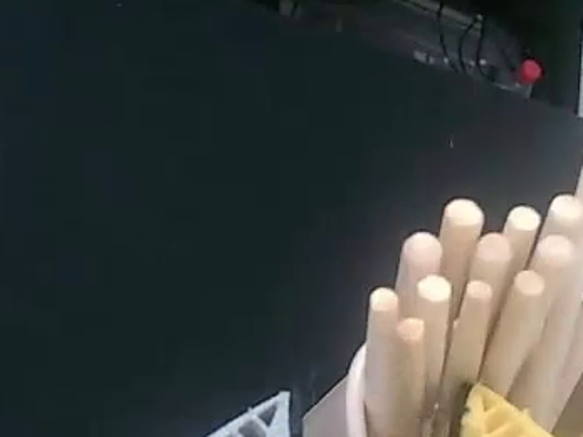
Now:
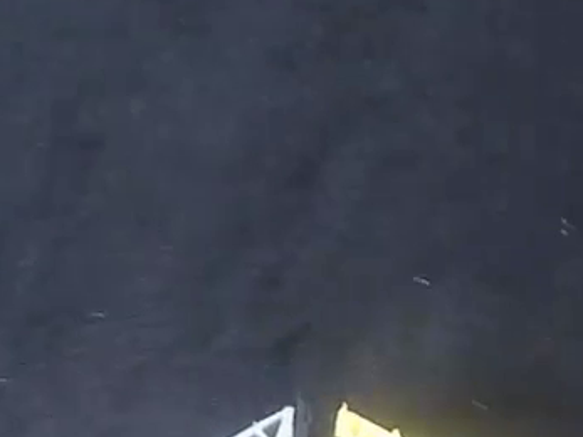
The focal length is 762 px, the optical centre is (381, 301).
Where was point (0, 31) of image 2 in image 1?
out of view
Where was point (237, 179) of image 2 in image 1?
out of view
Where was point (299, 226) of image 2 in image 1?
out of view
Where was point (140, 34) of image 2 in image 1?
out of view
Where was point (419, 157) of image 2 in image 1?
out of view
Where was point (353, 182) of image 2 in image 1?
out of view
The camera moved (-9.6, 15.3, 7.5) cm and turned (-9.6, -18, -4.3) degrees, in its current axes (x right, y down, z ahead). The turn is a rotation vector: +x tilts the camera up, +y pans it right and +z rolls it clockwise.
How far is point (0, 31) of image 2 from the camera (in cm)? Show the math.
Same point in image 1: out of view, so can't triangulate
Depth ≈ 17.9 cm
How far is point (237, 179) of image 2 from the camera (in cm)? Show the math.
Same point in image 1: out of view, so can't triangulate
Depth ≈ 17.6 cm
